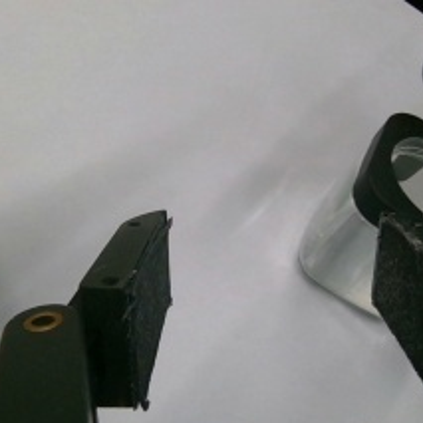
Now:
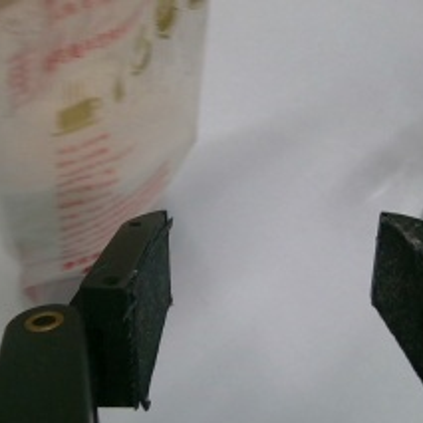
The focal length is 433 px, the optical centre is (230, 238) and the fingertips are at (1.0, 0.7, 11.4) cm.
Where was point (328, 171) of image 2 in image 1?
[197, 198]
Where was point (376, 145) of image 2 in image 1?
[252, 160]
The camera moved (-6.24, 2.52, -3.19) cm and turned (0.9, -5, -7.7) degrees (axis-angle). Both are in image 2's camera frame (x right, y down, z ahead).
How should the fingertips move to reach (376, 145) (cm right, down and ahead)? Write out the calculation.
In image 1: (252, 160)
Lens distortion: small
Corrected for the turn = (252, 160) rotated by (-0.9, 5, 7.7) degrees = (300, 173)
Shift in x = 300 - 376 = -76 px
Pixels from centre = 300 - 230 = 70 px
Depth = (focal length * move right - pixels from centre * move ahead) / shift = (433 * (-6.24) - 70 * (-3.19)) / (-76) = (-2701.92 - (-223.3)) / (-76) = -2478.62 / (-76) = 32.6 cm
Right of the camera = (x - centre x) * depth / focal length = (376 - 230) * 32.6 / 433 = 11.0 cm
Down from the camera = (y - centre y) * depth / focal length = (145 - 238) * 32.6 / 433 = -7.0 cm
From the fingertips = (right, down, depth) - fingertips = (11.0, -7.0, 32.6) - (1.0, 0.7, 11.4) = (10.0, -7.7, 21.2) cm
Would closing now pinch that exact spot? no
